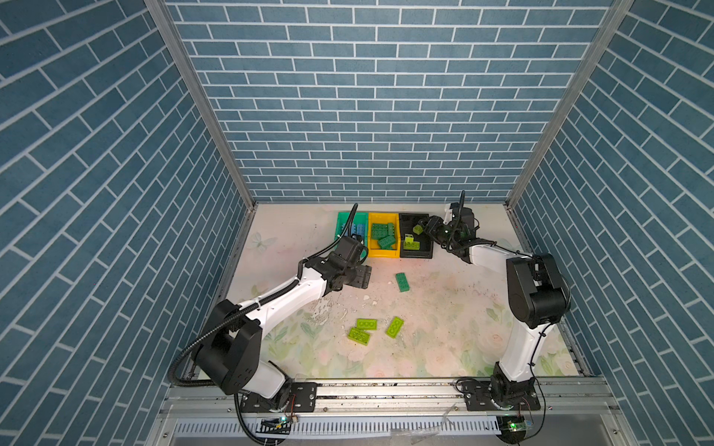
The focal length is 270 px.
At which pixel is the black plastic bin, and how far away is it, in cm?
(409, 221), 115.6 cm
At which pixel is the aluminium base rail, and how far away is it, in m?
(350, 412), 0.741 m
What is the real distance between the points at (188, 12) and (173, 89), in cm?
20.2
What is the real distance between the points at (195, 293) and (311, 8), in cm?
90.0
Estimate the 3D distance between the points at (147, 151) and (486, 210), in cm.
122.1
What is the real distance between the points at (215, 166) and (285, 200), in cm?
32.8
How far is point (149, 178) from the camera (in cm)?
69.5
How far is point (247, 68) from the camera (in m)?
0.84
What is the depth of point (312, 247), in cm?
108.0
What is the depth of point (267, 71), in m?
0.84
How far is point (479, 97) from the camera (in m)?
0.91
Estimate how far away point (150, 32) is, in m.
0.71
